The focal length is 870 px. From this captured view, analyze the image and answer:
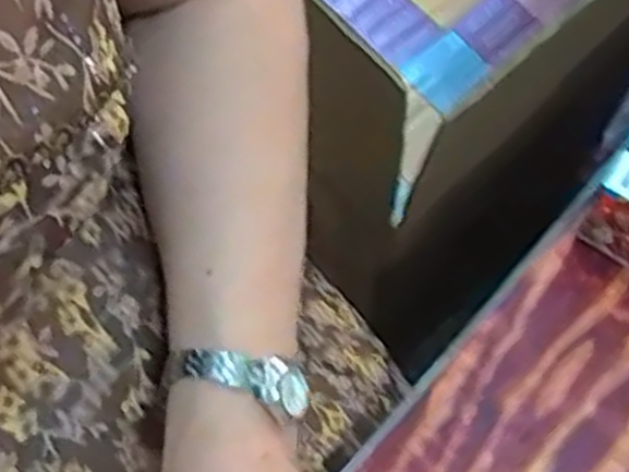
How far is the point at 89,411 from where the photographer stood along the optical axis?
0.340 metres

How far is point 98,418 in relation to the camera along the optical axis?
344 millimetres

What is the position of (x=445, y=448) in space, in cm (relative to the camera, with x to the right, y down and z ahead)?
(6.4, 10.4, 41.3)

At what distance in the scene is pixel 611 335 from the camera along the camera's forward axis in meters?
0.428

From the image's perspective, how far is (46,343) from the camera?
326 mm

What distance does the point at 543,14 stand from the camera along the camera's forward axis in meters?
0.796

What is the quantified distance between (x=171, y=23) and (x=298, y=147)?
0.070 metres

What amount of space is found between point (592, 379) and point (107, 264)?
9.29 inches

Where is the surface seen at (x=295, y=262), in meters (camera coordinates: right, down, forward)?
(-0.006, 0.011, 0.355)

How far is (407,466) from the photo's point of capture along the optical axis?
41.0cm

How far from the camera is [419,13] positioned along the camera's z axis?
2.626 feet

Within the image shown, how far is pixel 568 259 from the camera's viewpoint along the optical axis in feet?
1.474

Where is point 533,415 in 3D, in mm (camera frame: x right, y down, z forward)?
(108, 88, 414)

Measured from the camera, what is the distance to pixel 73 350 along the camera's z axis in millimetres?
333
